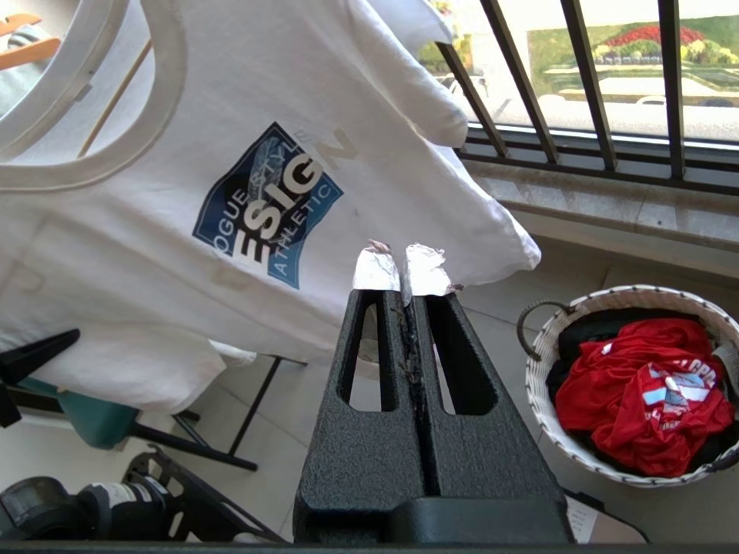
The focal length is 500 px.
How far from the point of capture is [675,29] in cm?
83.2

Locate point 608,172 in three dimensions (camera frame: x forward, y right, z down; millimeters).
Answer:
(1056, 502, -220)

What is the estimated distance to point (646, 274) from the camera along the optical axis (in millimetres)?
1243

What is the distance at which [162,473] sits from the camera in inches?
25.31

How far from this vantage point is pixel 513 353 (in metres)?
1.337

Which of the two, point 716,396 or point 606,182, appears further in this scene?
point 606,182

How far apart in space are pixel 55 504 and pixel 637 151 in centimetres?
114.2

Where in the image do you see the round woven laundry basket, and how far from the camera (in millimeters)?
[553, 362], 1035 millimeters

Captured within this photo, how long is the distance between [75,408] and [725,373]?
1.407 meters

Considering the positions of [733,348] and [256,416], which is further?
[256,416]

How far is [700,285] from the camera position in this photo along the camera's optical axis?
1.167 metres

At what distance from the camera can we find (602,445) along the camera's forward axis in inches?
34.88

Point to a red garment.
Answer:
[637,400]

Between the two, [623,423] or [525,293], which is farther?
[525,293]

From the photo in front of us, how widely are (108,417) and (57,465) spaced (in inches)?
19.38

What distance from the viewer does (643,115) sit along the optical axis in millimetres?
1017

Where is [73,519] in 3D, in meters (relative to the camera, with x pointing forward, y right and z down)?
(0.518, -0.316, 0.260)

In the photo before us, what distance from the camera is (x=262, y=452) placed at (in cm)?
160.1

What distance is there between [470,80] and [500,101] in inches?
4.98
